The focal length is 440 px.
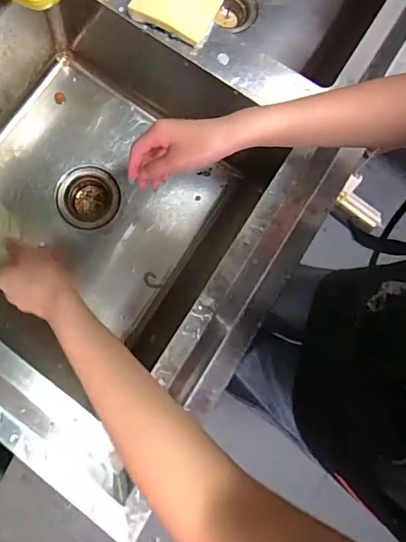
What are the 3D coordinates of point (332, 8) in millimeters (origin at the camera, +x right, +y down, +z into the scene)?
(263, -523, 825)

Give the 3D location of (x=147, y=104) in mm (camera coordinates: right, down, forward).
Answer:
(-100, -304, 750)

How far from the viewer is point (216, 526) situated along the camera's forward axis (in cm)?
34.4

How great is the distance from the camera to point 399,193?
4.528ft

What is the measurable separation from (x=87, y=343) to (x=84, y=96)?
0.519 m

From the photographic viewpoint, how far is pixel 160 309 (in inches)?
28.29

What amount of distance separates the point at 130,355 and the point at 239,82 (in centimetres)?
35.5

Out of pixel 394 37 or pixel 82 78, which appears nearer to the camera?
pixel 394 37

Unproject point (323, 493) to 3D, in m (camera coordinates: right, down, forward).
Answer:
(0.247, 0.464, 1.217)

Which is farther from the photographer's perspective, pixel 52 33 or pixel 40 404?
pixel 52 33

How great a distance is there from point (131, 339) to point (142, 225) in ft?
0.653

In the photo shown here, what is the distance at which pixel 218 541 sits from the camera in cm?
33.9

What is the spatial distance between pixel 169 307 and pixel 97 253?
16.6cm

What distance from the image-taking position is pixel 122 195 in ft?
2.543

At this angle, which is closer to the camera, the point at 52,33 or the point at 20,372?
the point at 20,372

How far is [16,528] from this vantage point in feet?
4.197

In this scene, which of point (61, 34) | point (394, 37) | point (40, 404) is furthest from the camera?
point (61, 34)

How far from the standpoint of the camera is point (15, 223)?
2.482 feet

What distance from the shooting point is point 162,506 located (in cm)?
36.5

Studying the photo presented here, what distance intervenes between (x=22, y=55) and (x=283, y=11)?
0.534 metres

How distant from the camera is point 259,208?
21.54 inches

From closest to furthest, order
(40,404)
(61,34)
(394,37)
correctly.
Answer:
(40,404), (394,37), (61,34)

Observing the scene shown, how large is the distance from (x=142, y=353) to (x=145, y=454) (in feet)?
1.017
